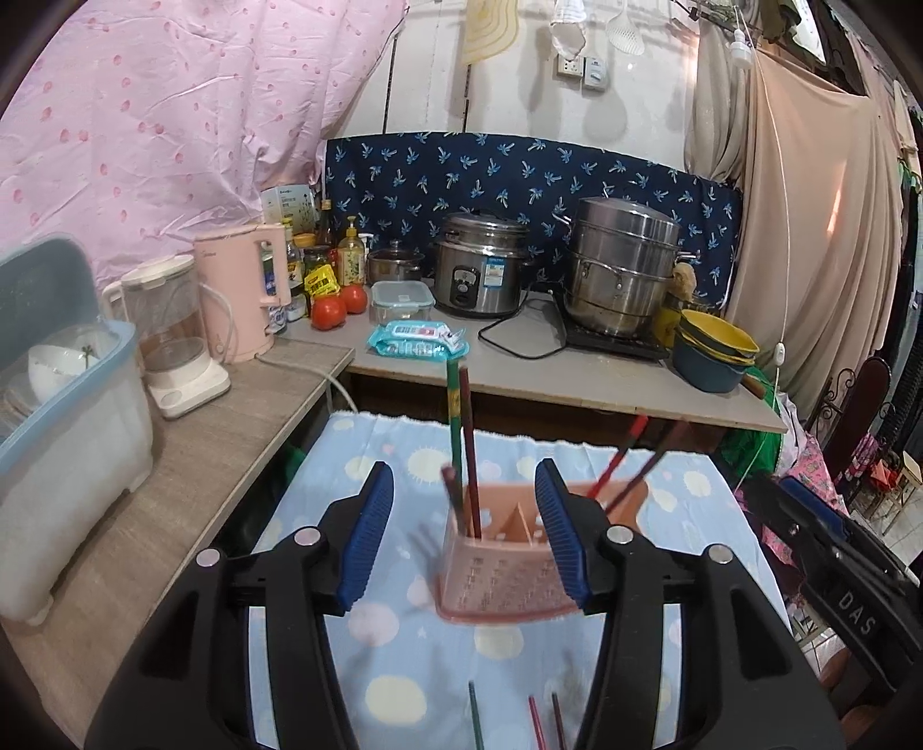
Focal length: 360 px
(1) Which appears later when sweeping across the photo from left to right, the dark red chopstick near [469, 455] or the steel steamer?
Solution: The steel steamer.
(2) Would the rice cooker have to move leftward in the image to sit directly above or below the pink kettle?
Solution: Yes.
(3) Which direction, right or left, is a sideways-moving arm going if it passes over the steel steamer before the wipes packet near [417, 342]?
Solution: Left.
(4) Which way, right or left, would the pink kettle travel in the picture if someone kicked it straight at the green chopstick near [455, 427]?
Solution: Right.
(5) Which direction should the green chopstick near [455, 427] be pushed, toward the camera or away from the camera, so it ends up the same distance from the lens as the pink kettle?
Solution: Away from the camera.
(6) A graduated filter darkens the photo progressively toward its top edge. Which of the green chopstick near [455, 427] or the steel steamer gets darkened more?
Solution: The steel steamer.
